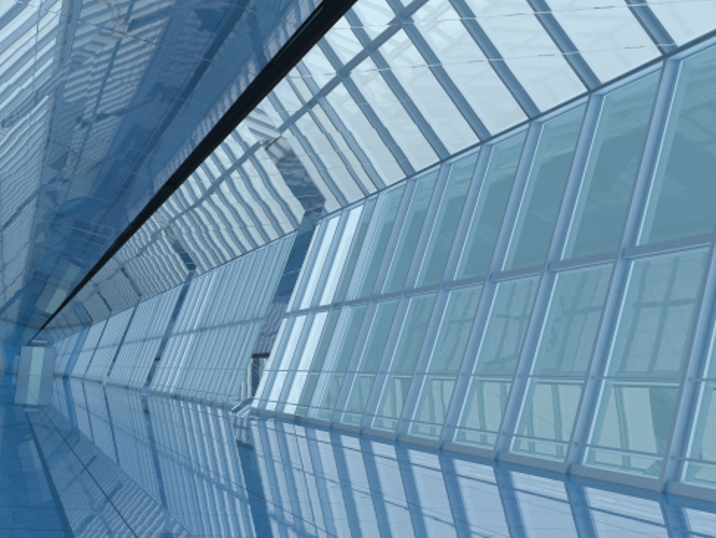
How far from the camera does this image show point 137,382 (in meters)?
58.8

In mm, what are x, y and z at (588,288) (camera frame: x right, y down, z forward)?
(6308, 387, 35822)

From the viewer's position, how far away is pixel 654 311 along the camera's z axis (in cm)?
3660

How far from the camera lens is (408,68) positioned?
42.2ft

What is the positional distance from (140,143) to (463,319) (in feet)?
63.3

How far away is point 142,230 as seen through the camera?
27.4 m

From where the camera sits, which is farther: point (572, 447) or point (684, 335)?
point (684, 335)

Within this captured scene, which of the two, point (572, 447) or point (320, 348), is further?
point (320, 348)

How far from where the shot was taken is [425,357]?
1961cm

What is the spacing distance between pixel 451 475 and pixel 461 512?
3.63 metres

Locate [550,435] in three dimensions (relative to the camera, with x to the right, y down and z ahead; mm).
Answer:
(4821, 3958, 33900)

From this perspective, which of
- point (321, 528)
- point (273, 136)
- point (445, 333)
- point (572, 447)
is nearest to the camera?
point (321, 528)

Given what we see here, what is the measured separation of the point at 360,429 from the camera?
21.3 meters

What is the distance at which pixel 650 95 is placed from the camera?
4034 centimetres

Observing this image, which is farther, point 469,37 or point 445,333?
point 445,333

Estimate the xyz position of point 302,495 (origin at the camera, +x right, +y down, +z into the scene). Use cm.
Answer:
(-38, 143, 892)

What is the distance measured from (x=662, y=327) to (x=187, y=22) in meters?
27.6

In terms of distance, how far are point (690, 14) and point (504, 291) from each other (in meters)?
23.5

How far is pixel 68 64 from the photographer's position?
13.8 m

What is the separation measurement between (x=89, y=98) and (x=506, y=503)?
810cm

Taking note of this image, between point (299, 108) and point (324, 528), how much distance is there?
7971 millimetres

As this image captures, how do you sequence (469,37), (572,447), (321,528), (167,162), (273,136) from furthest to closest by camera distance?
(167,162) → (273,136) → (572,447) → (469,37) → (321,528)

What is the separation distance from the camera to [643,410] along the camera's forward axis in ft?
117
